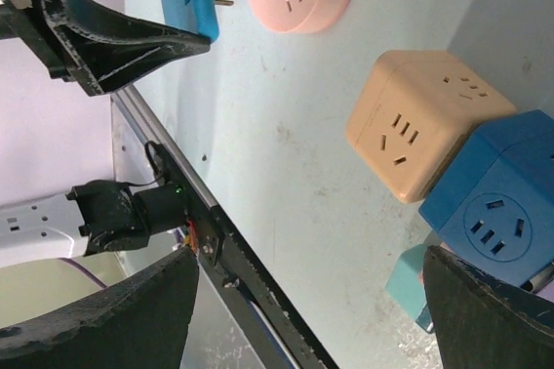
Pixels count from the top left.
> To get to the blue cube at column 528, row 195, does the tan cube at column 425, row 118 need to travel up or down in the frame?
down
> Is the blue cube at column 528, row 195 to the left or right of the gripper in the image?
right
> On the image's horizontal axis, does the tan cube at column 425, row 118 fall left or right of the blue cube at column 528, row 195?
left
